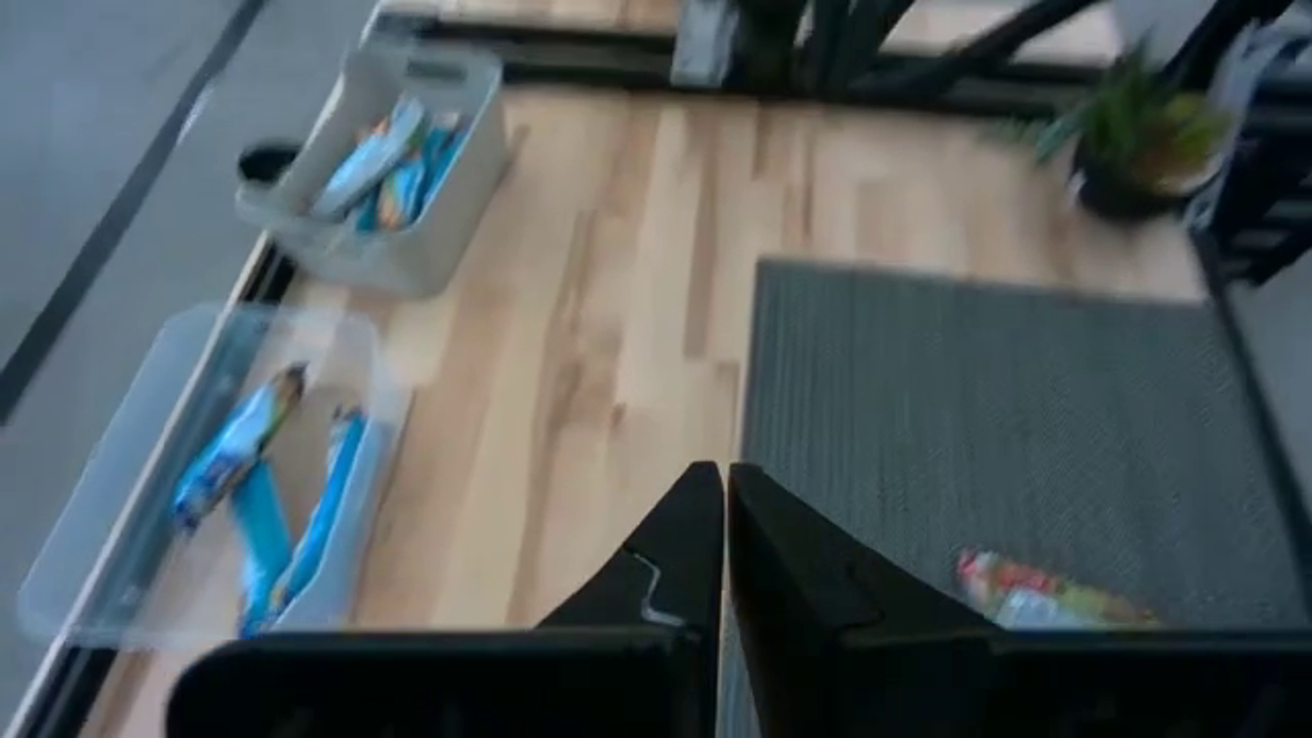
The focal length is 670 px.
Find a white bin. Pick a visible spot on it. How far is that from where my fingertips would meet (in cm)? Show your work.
Where the fingertips would meet: at (723, 491), depth ≈ 11.0 cm
White bin: at (402, 263), depth ≈ 47.4 cm
Ahead = object depth - fingertip depth = 47.4 - 11.0 = 36.4 cm
Right of the fingertips ≈ -19.5 cm
Down from the fingertips ≈ -9.9 cm
Straight-line distance = sqrt(ahead^2 + right^2 + down^2) = sqrt(36.4^2 + (-19.5)^2 + (-9.9)^2) = 42.5 cm
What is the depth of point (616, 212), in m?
0.559
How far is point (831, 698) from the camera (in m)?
0.058
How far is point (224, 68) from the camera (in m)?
1.916
